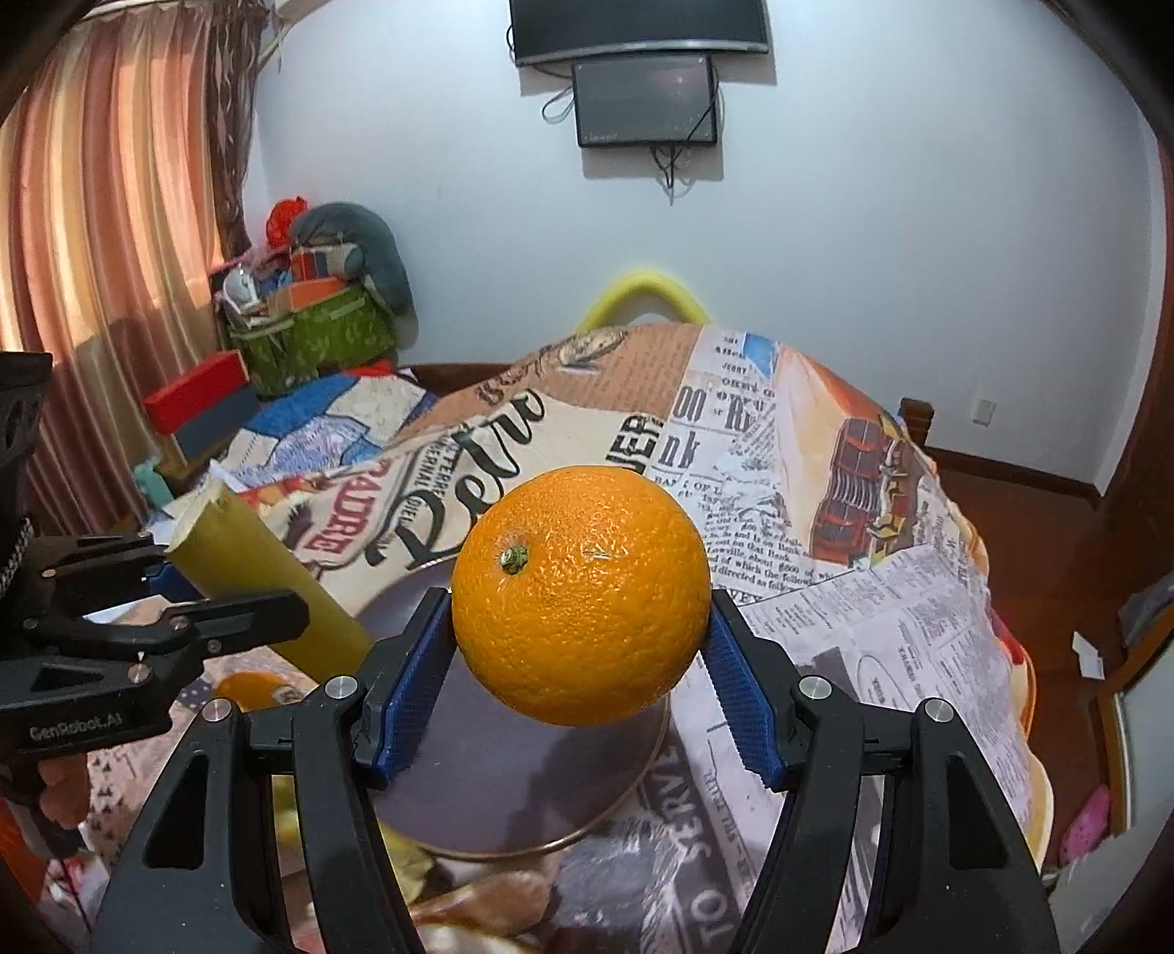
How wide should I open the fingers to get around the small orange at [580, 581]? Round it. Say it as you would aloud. Six centimetres.
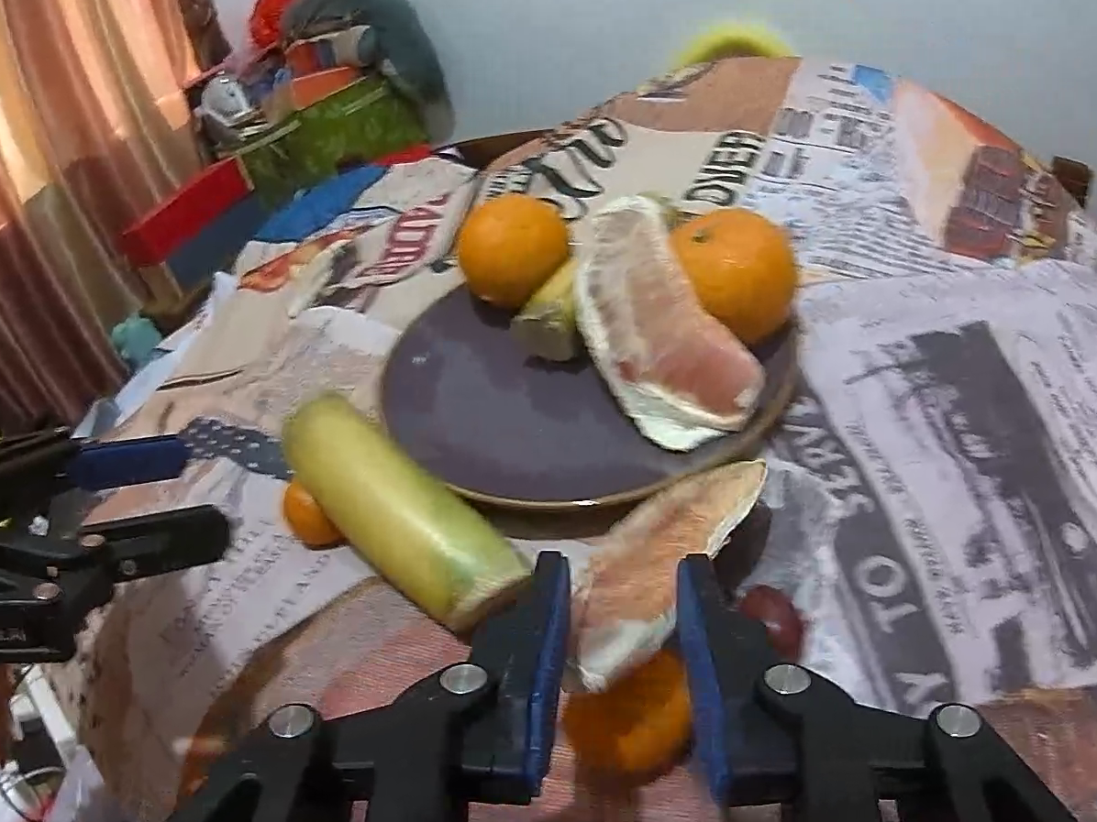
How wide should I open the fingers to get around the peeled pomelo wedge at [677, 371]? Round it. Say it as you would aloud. Five centimetres.
